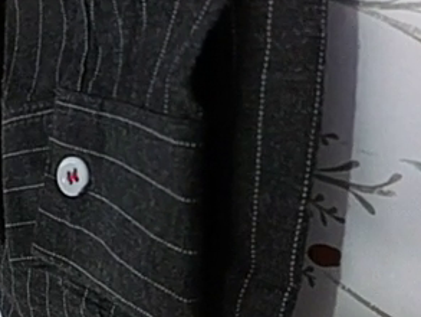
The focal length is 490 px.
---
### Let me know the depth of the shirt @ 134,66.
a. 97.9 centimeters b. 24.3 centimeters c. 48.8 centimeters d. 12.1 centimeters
d

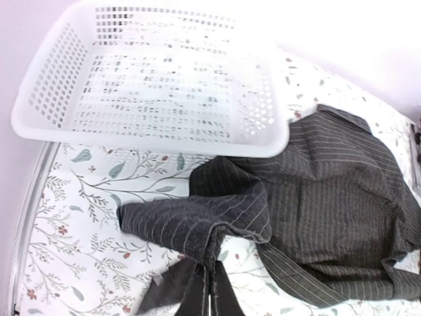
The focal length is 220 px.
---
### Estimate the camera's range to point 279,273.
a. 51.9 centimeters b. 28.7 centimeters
b

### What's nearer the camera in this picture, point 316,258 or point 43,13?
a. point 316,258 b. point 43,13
b

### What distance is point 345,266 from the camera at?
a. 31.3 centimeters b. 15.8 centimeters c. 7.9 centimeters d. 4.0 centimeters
a

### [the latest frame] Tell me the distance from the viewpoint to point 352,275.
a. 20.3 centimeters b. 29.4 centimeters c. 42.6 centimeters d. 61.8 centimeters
b

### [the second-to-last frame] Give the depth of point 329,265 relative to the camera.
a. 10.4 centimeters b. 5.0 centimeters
a

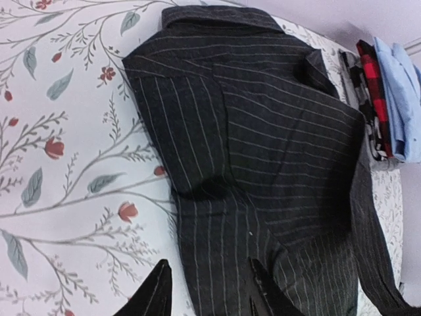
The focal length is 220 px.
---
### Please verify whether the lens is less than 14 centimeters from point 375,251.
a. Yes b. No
b

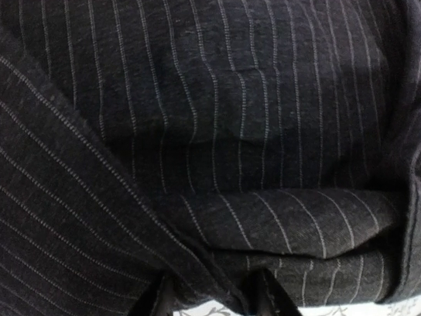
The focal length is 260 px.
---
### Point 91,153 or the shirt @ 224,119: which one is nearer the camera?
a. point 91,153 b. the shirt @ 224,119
a

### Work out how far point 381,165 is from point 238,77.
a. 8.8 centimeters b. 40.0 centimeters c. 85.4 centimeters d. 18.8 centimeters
a

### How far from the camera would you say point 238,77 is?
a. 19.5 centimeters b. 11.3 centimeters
b

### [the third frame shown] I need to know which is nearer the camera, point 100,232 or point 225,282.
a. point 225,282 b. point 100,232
b

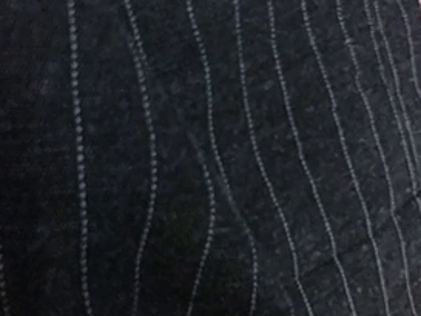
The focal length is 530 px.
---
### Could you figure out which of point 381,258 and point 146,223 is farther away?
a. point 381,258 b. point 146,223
a

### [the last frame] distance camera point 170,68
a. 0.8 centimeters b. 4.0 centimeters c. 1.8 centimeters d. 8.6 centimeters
d

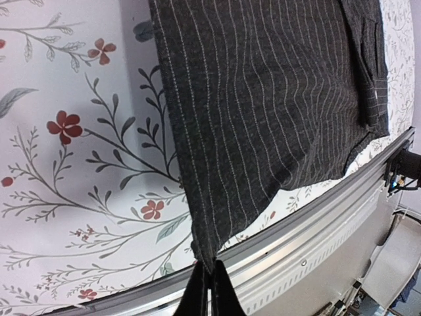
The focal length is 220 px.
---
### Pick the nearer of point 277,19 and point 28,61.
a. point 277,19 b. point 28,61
b

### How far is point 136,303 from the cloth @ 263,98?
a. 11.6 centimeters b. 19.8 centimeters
b

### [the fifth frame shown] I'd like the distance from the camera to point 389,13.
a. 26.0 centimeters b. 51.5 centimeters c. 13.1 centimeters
c

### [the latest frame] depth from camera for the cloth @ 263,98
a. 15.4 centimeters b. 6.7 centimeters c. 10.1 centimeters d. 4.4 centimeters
a

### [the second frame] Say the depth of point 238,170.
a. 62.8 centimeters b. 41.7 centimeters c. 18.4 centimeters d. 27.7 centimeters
d

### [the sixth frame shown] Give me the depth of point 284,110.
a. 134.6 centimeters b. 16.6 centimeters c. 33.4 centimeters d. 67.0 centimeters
b

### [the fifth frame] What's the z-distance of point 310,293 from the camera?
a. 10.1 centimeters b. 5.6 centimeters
a

